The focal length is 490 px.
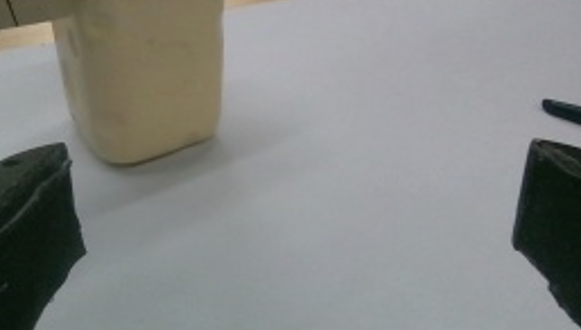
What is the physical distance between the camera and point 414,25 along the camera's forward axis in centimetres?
49.6

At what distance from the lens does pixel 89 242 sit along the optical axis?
23.8cm

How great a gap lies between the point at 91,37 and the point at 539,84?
14.00 inches

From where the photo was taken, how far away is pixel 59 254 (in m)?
0.083

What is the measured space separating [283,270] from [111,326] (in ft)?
0.267

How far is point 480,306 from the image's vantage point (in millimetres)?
236

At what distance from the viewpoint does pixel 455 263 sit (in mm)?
254

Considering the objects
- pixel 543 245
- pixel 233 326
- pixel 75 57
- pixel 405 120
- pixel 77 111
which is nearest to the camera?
pixel 543 245

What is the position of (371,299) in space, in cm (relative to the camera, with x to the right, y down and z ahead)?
(3.6, 6.1, 23.1)

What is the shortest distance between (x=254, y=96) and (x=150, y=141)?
0.353ft

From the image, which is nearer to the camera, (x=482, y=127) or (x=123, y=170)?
(x=123, y=170)

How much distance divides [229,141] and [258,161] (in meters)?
0.028

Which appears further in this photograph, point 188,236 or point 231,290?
point 188,236

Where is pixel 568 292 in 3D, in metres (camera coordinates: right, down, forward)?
(0.046, 0.021, 0.087)

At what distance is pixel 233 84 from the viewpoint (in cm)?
37.1

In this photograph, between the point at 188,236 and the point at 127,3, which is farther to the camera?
the point at 188,236

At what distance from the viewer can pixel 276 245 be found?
250 mm

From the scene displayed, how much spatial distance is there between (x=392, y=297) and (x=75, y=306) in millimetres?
142

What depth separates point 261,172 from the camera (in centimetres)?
29.3

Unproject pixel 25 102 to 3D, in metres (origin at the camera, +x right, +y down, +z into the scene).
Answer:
(-0.185, -0.043, 0.326)

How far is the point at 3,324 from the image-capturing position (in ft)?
0.220

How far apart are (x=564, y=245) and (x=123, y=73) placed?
0.690ft

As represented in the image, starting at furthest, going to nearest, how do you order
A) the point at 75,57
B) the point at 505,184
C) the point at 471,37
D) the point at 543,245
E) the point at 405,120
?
the point at 471,37 → the point at 405,120 → the point at 505,184 → the point at 75,57 → the point at 543,245
